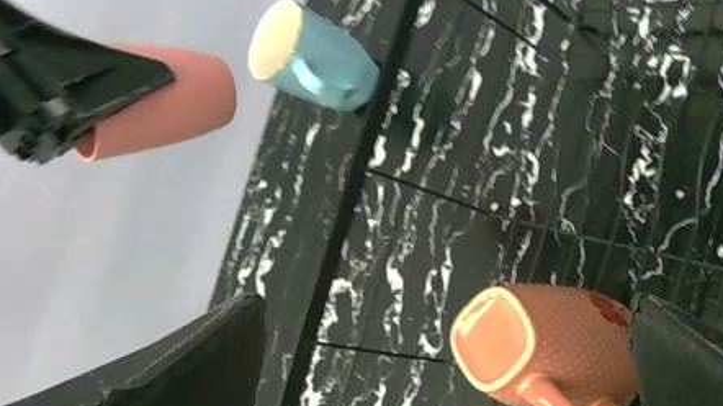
Question: If some code reports x(the mug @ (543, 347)) > x(the terracotta cup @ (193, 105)) for this photo, which way across the image, right or left, does its x-axis run?
Answer: right

Question: After a left-right flip of the picture, where would the terracotta cup sit relative to the mug: left or right?
Answer: right

Question: Once the picture is rotated 180 degrees, which would have the smaller top-origin y pixel value, the terracotta cup or the mug?
Answer: the mug

